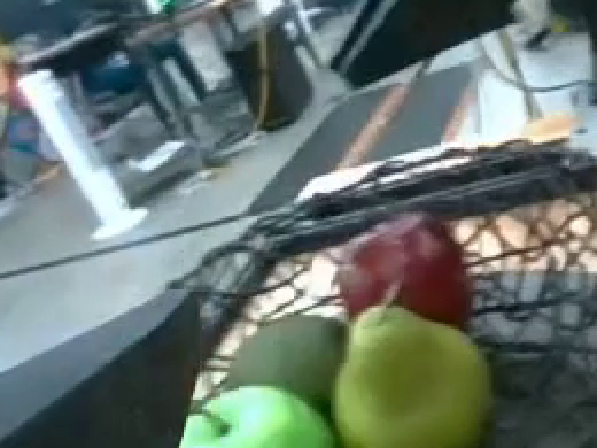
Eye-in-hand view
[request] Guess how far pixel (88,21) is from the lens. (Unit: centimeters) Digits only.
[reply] 392.7
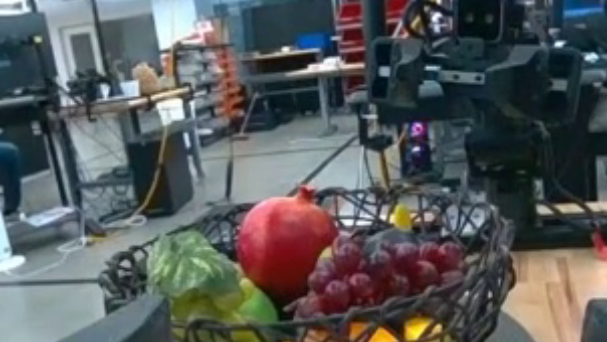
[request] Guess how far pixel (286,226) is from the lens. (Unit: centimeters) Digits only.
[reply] 43.0
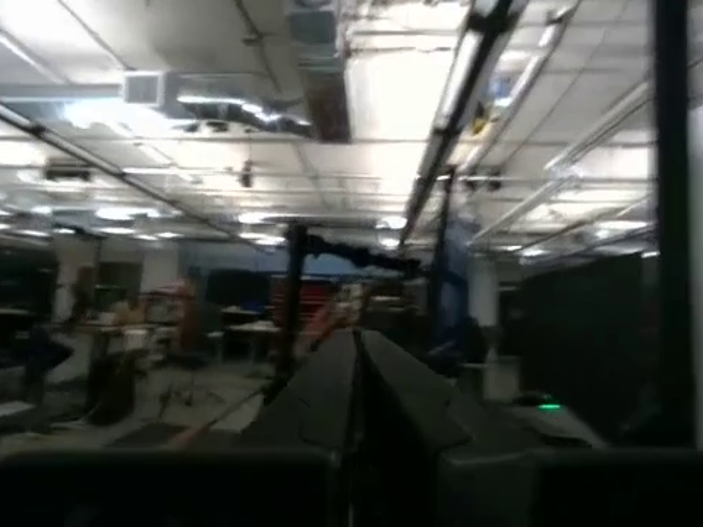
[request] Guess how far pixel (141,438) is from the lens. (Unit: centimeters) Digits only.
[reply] 319.3
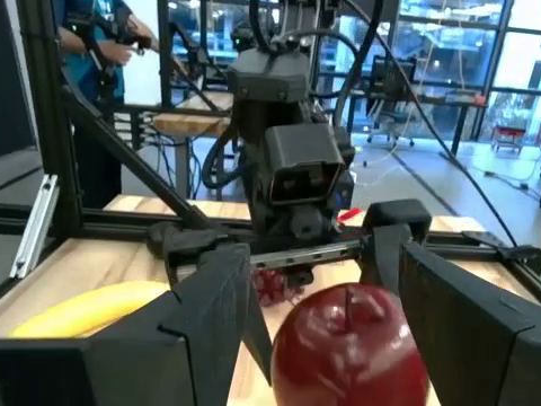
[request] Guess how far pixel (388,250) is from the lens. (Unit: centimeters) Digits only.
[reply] 23.9
